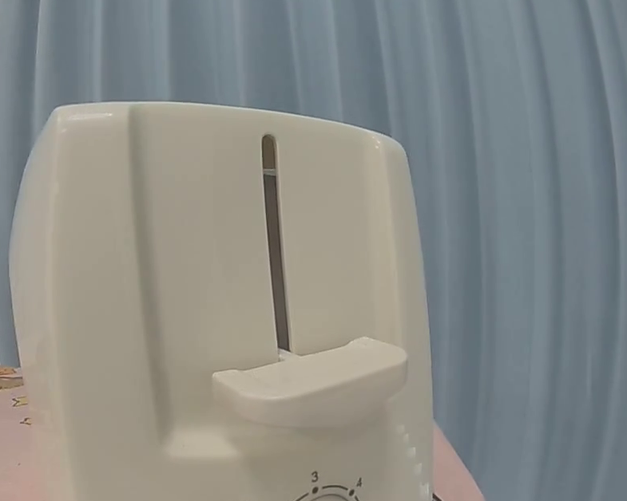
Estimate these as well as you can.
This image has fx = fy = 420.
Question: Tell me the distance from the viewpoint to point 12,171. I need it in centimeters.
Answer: 96.8 centimetres

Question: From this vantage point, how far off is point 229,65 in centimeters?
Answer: 86.7 centimetres

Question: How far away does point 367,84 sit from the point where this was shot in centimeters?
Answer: 80.1 centimetres

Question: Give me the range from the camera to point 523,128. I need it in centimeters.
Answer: 79.9 centimetres

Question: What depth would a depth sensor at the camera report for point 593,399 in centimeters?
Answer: 80.0 centimetres

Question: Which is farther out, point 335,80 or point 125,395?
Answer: point 335,80

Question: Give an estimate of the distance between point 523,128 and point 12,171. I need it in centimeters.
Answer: 125.6 centimetres

